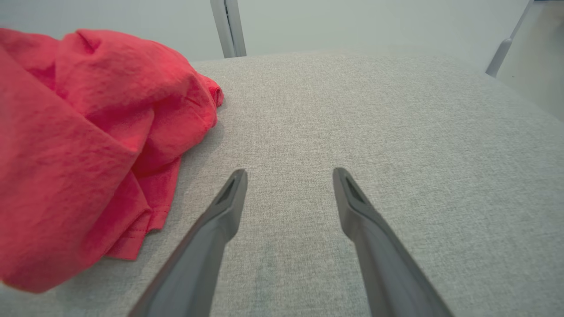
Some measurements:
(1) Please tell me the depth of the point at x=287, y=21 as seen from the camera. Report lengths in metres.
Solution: About 0.654 m from the camera.
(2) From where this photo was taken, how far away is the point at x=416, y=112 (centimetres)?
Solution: Estimated at 22.5 cm.
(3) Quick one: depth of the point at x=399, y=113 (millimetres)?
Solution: Roughly 225 mm.
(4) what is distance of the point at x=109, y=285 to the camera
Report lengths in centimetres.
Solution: It's 13.1 cm away.
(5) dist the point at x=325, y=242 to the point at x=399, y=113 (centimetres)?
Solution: Somewhere around 16.1 cm.
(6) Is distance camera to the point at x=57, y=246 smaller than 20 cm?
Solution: yep
